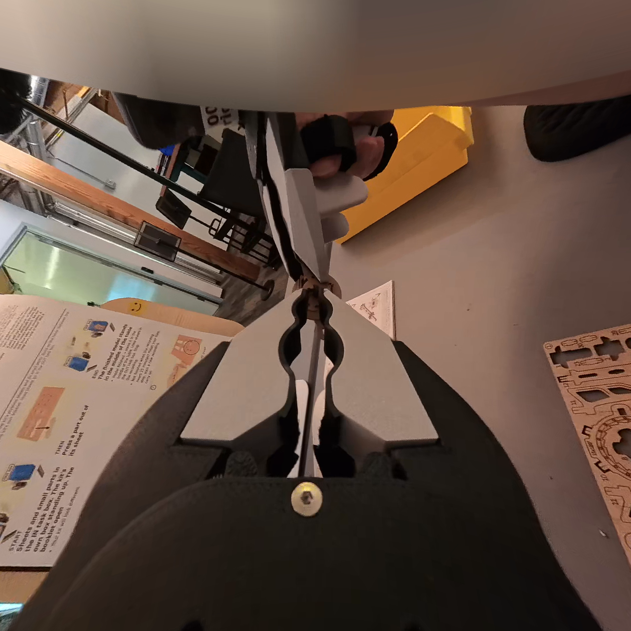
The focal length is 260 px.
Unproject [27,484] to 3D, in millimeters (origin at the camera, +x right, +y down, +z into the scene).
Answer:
(-315, 185, 289)

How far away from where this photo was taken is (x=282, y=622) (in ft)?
0.12

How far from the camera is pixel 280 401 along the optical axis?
74mm

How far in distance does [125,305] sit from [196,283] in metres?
4.05

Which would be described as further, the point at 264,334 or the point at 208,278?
the point at 208,278

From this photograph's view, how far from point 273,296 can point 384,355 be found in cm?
263.0

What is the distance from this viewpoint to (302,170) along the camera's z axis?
14.8 centimetres

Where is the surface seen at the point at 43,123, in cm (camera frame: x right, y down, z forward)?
(-364.2, -256.9, 354.1)

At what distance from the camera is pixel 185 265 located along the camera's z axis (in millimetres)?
4466

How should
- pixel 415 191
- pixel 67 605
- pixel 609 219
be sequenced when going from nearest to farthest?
1. pixel 67 605
2. pixel 609 219
3. pixel 415 191

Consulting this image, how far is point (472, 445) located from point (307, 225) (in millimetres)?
126

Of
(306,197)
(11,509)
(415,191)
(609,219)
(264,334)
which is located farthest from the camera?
(415,191)

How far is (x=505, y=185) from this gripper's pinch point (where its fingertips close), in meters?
0.31

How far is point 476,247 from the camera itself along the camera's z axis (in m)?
0.32

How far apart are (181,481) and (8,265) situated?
5.51 m

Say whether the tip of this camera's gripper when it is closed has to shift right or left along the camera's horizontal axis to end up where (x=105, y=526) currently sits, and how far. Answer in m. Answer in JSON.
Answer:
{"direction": "left", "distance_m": 0.039}

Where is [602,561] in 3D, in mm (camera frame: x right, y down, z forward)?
(183, 157, 169)

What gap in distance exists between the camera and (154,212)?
14.630ft

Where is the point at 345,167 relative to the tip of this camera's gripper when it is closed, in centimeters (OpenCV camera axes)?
(2.0, -8.2, 1.9)

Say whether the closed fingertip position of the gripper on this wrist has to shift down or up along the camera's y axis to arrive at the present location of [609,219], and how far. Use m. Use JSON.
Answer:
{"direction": "up", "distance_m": 0.068}

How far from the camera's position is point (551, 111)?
0.28 m

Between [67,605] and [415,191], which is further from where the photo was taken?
[415,191]

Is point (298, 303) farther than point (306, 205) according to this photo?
No

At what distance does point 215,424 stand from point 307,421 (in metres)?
0.41

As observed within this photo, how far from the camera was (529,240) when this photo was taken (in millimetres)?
272

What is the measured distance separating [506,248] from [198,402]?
0.34 meters

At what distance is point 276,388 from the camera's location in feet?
0.25
